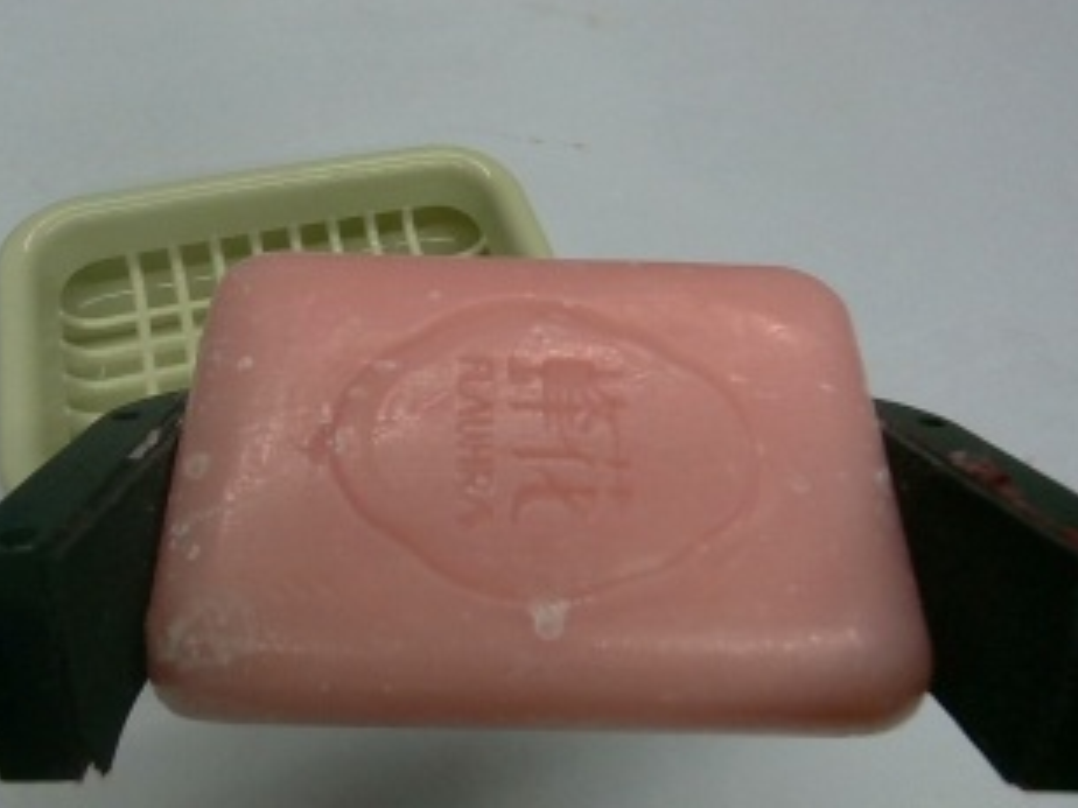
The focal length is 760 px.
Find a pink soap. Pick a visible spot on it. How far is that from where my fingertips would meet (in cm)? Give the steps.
Where the fingertips would meet: at (502, 439), depth ≈ 11.4 cm
Pink soap: at (537, 494), depth ≈ 7.4 cm
Forward = object depth − fingertip depth = 7.4 − 11.4 = -4.0 cm
Right of the fingertips ≈ 0.0 cm
Down from the fingertips ≈ 0.3 cm
Straight-line distance = √(forward² + right² + down²) = √((-4.0)² + 0.0² + 0.3²) = 4.0 cm
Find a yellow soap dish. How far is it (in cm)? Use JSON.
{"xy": [110, 285], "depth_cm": 18.2}
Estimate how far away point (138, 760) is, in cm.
14.5
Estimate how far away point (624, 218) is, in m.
0.230
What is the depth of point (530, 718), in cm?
6.9
